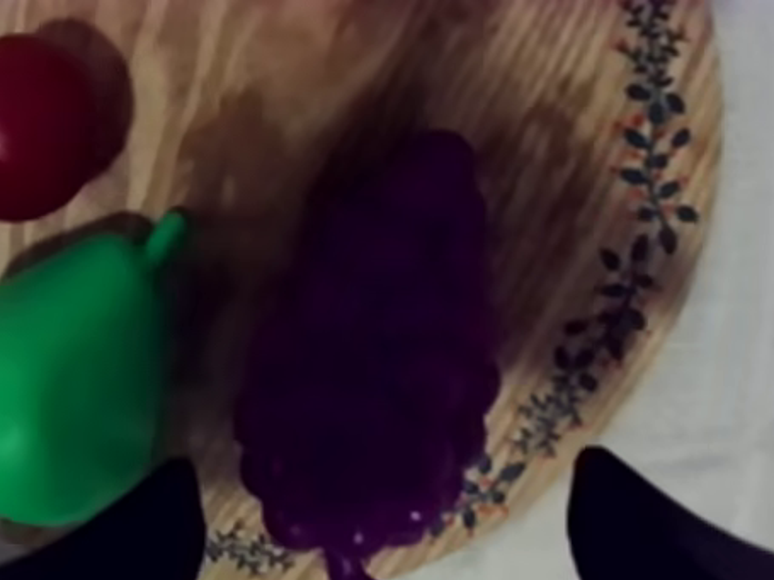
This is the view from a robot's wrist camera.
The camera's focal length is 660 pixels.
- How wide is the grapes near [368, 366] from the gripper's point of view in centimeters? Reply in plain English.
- Around 5.7 cm, I'd say.
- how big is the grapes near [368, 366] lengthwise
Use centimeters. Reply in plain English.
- My estimate is 10.2 cm.
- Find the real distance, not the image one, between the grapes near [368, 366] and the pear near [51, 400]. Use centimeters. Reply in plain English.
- Roughly 7.3 cm in a straight line.
